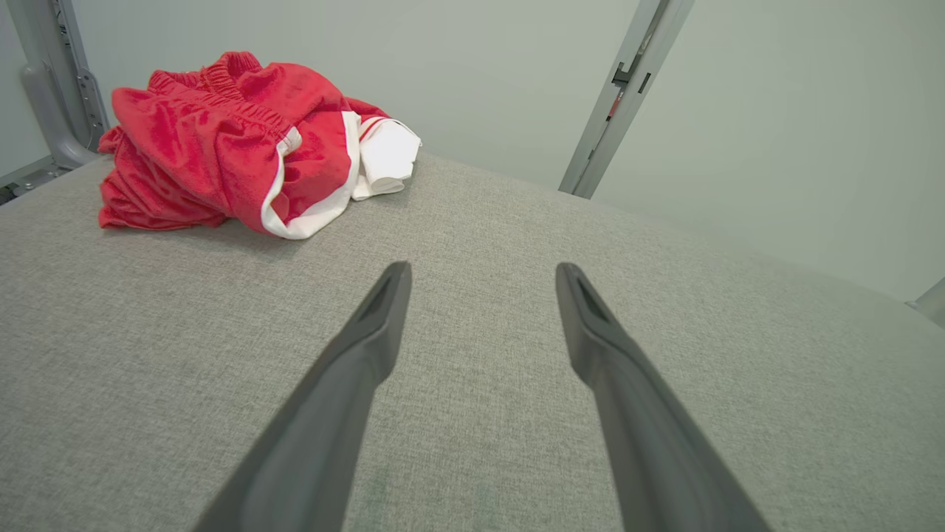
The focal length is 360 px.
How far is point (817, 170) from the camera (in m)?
0.687
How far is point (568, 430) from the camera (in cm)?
19.5
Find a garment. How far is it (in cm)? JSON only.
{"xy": [244, 144], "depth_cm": 21.4}
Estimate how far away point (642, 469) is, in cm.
5.7
